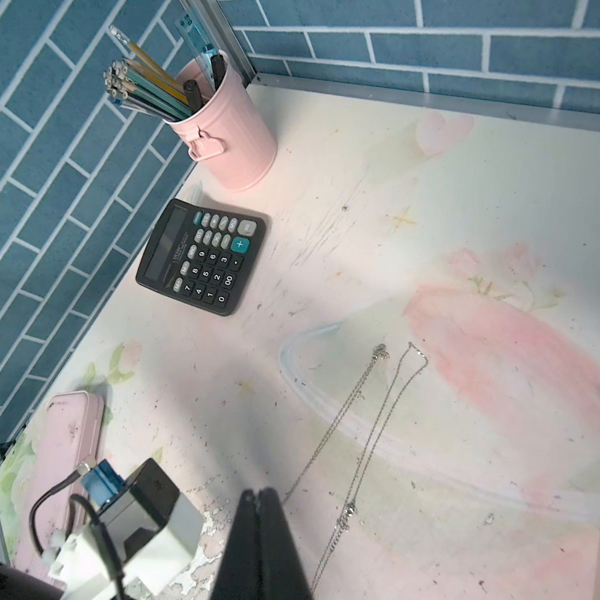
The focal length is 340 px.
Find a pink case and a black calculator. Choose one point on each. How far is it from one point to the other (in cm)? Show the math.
Pink case: at (228, 136), depth ≈ 37.6 cm
Black calculator: at (201, 251), depth ≈ 41.7 cm
Gap in the image plane ≈ 11.9 cm
Depth gap = 41.7 - 37.6 = 4.1 cm
Straight-line distance = √(gap in the image plane² + depth gap²) = √(11.9² + 4.1²) = 12.6 cm
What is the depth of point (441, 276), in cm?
29.3
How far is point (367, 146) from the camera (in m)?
0.37
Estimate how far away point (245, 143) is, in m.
0.39
